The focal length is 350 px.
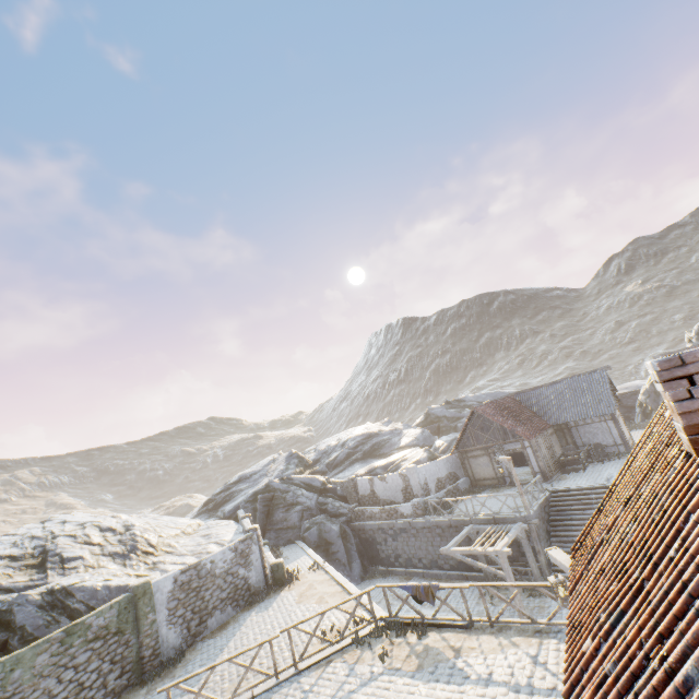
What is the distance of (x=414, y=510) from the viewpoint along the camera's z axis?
77.0ft

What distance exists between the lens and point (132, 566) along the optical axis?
19.4m

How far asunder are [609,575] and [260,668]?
36.4 ft

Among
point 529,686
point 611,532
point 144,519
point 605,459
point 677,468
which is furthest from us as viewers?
point 144,519

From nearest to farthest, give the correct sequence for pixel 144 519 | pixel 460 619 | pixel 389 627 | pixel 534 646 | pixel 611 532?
pixel 611 532 → pixel 534 646 → pixel 460 619 → pixel 389 627 → pixel 144 519

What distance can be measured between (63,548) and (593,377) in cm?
3647

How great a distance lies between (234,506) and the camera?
31.4 meters

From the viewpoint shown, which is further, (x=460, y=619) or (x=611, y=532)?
(x=460, y=619)

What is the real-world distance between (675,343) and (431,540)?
226 feet

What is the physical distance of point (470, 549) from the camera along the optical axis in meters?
17.0

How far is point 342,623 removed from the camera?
13086 millimetres

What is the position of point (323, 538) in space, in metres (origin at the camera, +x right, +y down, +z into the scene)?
(-1.90, 14.05, 25.91)

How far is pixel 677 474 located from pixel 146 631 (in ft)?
58.5

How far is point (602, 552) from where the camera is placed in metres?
5.49

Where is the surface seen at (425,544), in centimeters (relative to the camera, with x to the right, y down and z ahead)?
(493, 1266, 2270)

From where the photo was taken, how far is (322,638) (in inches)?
453

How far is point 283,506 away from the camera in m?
28.2

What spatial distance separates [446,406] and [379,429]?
1075cm

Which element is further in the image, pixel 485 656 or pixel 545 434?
pixel 545 434

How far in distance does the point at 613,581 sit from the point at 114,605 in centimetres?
1649

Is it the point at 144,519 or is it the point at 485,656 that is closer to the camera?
the point at 485,656

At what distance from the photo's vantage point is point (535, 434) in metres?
24.3

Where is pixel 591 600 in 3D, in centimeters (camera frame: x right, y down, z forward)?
(331, 343, 478)
